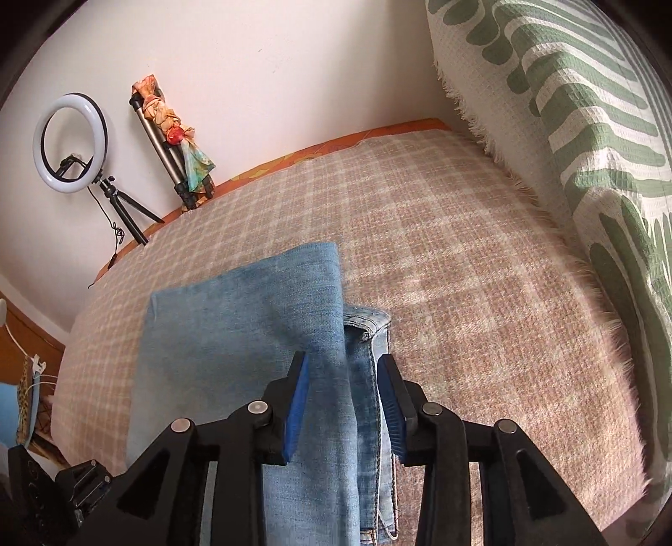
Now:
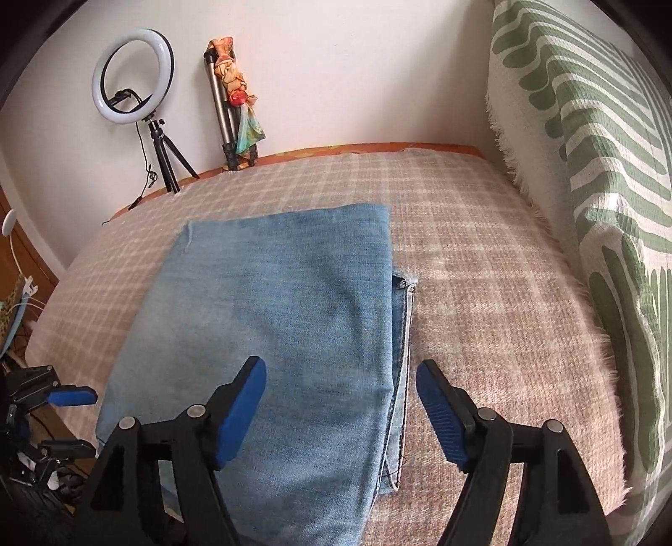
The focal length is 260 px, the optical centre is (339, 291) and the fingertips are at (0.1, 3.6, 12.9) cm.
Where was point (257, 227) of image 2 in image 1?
[210, 290]
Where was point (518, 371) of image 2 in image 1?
[516, 399]
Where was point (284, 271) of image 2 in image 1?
[241, 336]
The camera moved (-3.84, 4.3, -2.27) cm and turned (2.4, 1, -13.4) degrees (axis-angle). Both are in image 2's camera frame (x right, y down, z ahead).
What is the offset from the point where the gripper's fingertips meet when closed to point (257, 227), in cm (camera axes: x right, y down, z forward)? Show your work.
Same point in image 1: (210, 290)
Lens distortion: too large to triangulate
Depth ~ 23.1 cm
Right of the camera ~ -7.7 cm
Down from the camera ~ -6.0 cm
Offset = (right, down, depth) - fingertips = (-7.7, -6.0, 23.1) - (0.1, 3.6, 12.9) = (-7.8, -9.6, 10.2) cm
If I closed now, would that point be between the fingertips? no
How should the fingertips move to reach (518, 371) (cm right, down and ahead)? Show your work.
Same point in image 1: (516, 399)
Lens distortion: too large to triangulate
Depth ~ 15.4 cm
Right of the camera ~ 13.4 cm
Down from the camera ~ 6.0 cm
Offset = (right, down, depth) - fingertips = (13.4, 6.0, 15.4) - (0.1, 3.6, 12.9) = (13.3, 2.4, 2.5) cm
If I closed now, would that point be between the fingertips? no
